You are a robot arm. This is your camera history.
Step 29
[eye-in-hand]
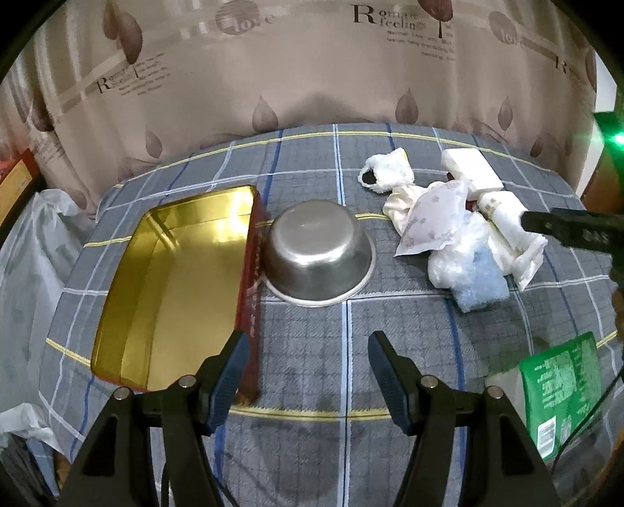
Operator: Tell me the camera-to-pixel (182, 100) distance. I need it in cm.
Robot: 34.2 centimetres.
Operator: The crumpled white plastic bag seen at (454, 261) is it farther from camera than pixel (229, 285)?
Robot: No.
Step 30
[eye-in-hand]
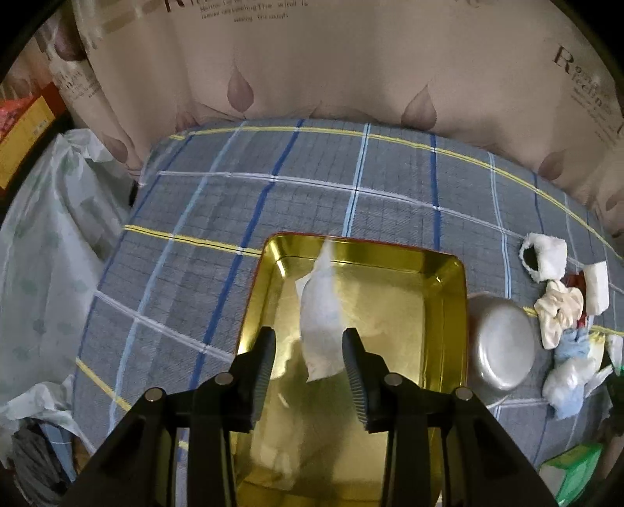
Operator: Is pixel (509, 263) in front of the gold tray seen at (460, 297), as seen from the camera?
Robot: No.
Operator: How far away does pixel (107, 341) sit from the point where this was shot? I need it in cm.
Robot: 21.6 centimetres.
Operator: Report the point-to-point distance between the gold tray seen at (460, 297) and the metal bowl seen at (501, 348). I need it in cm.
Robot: 6.5 centimetres.
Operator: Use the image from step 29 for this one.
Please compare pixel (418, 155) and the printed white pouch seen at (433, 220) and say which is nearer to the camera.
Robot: The printed white pouch seen at (433, 220).
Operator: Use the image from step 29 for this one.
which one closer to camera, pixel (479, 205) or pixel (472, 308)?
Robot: Pixel (472, 308).
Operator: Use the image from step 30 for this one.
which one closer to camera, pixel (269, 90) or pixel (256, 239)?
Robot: Pixel (256, 239).
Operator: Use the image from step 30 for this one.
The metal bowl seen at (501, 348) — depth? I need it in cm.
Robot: 14.9 centimetres.
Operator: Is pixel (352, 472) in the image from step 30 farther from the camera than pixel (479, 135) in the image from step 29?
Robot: No.
